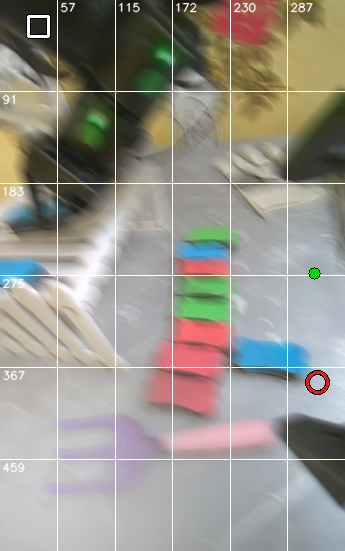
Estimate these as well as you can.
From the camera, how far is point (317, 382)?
About 28.4 cm.
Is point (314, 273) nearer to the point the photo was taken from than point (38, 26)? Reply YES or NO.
NO.
